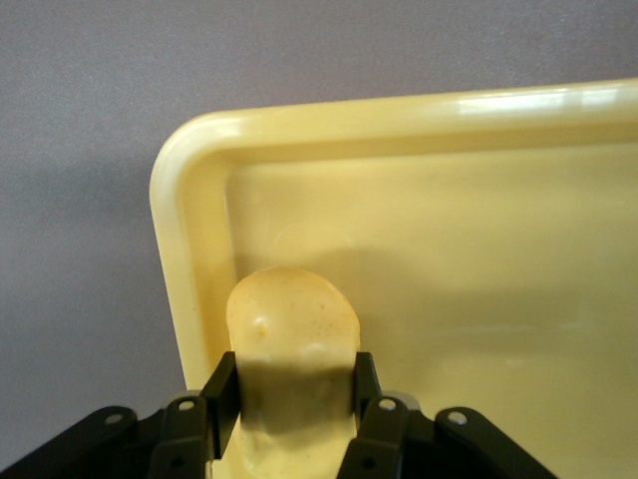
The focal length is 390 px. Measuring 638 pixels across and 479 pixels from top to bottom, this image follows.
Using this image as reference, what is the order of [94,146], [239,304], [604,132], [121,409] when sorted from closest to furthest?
1. [121,409]
2. [239,304]
3. [604,132]
4. [94,146]

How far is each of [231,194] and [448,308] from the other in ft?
0.39

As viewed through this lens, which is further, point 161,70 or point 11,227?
point 11,227

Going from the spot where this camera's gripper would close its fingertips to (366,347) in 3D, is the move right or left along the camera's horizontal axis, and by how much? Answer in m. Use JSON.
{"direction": "right", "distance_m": 0.033}

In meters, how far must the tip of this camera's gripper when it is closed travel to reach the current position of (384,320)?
0.06

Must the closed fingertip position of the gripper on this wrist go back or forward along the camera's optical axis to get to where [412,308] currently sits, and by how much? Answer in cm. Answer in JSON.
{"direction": "forward", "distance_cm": 2.8}

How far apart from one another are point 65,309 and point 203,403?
0.14 m

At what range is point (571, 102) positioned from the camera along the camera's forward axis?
0.14 metres

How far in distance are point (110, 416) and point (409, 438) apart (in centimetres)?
8.4

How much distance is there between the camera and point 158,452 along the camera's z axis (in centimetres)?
9.0

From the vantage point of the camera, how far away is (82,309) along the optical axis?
21.2 cm

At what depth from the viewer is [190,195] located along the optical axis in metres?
0.18

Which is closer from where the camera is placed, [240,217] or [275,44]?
[275,44]

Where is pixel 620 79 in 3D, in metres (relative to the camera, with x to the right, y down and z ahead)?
(0.111, -0.061, 0.142)

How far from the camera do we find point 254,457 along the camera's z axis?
5.30 inches

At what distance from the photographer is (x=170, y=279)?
0.18 metres

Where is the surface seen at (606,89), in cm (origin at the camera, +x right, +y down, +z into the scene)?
(10.5, -5.7, 14.1)

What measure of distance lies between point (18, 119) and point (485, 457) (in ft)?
0.79

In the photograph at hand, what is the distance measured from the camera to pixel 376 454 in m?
0.09

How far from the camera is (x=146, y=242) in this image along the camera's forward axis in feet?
0.65

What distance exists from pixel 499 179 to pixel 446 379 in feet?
0.34

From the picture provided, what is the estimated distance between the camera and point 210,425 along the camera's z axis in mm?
119

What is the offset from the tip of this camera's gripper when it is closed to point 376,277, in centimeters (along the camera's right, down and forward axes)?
(3.7, -4.5, 2.7)

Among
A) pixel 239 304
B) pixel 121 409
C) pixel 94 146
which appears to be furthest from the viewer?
pixel 94 146

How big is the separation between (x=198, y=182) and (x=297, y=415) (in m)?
0.11

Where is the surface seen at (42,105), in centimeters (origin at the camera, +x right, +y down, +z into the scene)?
(-13.5, -6.7, 18.4)
